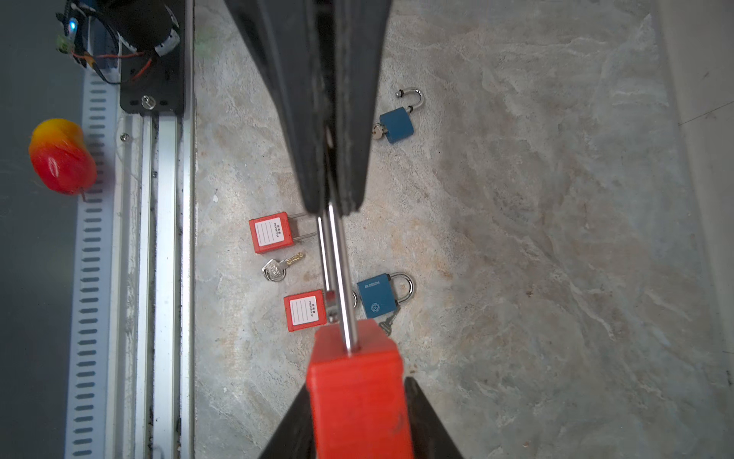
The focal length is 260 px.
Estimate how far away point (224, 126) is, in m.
0.339
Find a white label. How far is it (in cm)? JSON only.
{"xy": [304, 310], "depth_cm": 30.3}
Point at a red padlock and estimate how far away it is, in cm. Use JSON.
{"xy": [271, 233], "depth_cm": 30.9}
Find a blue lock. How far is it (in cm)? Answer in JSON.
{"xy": [380, 303], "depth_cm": 31.6}
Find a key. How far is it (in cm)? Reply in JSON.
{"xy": [273, 270], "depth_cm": 32.2}
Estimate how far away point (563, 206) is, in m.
0.367
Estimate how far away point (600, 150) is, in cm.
38.1
